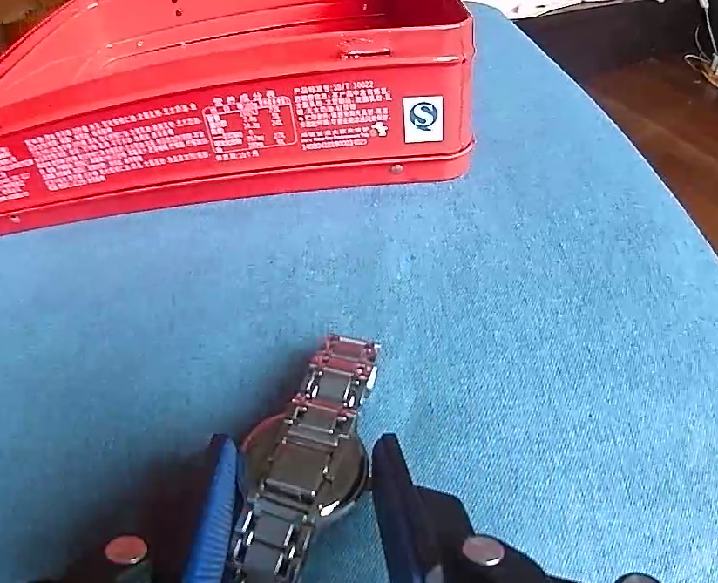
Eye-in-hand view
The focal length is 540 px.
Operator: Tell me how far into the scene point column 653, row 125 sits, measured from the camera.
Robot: Seen from the camera, point column 653, row 125 lies at a depth of 1242 mm.
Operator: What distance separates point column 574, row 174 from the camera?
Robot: In camera coordinates, point column 574, row 174 has a depth of 221 mm.
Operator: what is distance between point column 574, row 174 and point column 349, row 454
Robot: The straight-line distance between point column 574, row 174 and point column 349, row 454 is 169 mm.
